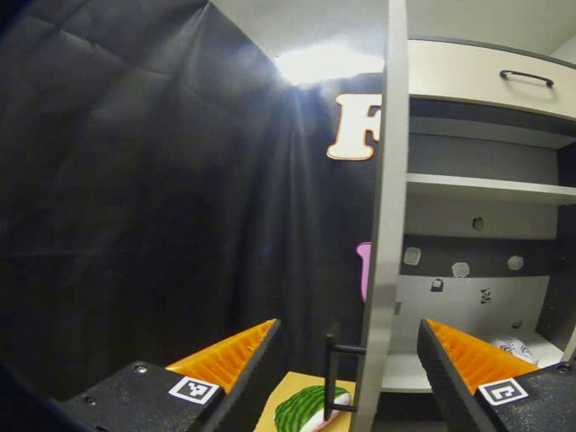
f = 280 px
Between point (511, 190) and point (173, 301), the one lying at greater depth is point (173, 301).
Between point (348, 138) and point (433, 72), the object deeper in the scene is point (348, 138).
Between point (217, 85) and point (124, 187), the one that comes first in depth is point (124, 187).
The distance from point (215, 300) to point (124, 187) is 40.8 cm.
